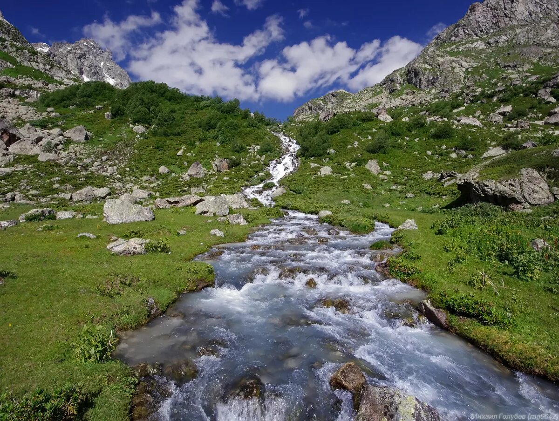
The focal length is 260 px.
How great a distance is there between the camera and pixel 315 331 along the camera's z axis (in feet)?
46.2

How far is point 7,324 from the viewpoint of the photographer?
11594mm

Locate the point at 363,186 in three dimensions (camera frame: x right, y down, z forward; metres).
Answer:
(17.91, -5.11, 56.38)

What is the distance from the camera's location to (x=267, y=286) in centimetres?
1959

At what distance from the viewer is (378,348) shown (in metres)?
12.8

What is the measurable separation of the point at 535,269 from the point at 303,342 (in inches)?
597

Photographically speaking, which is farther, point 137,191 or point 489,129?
point 489,129

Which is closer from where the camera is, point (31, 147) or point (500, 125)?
point (31, 147)

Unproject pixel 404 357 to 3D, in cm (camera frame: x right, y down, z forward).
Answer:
(574, 677, 1220)

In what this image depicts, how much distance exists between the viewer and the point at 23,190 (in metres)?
46.5

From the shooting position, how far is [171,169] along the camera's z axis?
66938 millimetres

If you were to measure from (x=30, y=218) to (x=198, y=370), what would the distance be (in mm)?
33461

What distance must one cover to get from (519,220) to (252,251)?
2493 centimetres

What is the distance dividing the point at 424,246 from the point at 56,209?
48253 mm

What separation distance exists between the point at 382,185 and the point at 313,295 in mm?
46036

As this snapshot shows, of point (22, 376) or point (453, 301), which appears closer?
point (22, 376)

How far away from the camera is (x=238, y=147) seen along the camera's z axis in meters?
77.6

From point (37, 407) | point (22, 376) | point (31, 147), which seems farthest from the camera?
point (31, 147)

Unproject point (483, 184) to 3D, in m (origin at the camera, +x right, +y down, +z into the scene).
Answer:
(24.01, -3.09, 31.11)

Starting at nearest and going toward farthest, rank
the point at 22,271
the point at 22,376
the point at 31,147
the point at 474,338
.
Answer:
the point at 22,376 < the point at 474,338 < the point at 22,271 < the point at 31,147

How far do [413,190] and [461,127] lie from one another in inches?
1758

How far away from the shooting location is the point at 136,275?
18.1 m

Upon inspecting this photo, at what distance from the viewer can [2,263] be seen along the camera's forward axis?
1727cm
